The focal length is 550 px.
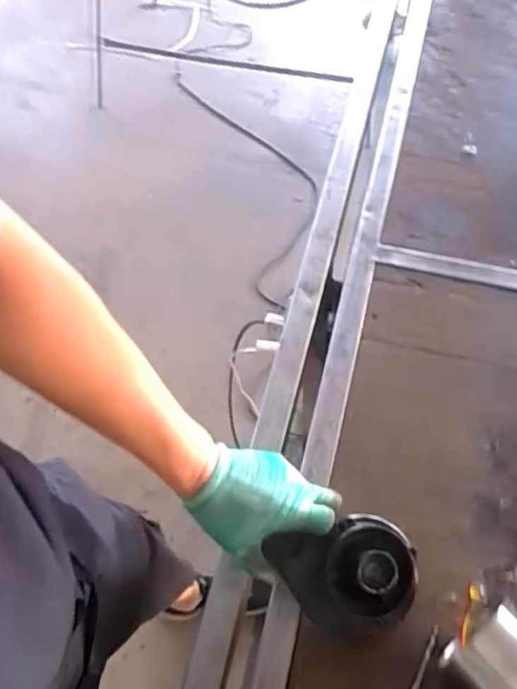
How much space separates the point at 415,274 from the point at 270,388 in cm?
26.5

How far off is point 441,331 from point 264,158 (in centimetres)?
150.4

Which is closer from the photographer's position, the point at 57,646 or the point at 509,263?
the point at 57,646

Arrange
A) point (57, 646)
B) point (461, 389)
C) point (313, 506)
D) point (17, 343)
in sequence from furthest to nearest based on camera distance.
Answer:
point (461, 389) > point (313, 506) > point (17, 343) > point (57, 646)

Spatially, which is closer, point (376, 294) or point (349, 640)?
point (349, 640)

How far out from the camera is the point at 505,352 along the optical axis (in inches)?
27.01

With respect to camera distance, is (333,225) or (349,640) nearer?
(349,640)

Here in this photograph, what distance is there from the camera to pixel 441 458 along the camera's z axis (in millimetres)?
612

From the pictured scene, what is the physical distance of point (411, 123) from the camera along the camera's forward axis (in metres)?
0.95

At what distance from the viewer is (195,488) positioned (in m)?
0.49

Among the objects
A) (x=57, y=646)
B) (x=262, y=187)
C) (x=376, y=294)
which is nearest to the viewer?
(x=57, y=646)

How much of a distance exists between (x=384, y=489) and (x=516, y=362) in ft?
0.82

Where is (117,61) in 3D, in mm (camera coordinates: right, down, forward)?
(-432, -907, 2251)

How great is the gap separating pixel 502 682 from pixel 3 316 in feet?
1.60

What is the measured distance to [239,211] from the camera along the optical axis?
2.00 metres

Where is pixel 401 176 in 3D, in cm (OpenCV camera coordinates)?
(23.0, -23.8, 87.8)

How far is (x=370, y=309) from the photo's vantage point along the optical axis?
2.415 feet

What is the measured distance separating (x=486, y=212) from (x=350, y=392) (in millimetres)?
376

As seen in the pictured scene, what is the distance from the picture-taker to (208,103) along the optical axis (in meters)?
2.33

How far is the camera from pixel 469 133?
93.1cm

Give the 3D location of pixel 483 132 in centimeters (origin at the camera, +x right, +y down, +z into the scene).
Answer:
(37.5, -32.5, 92.9)

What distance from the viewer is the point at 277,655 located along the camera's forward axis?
0.51m

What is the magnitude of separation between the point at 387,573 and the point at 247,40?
7.916 feet
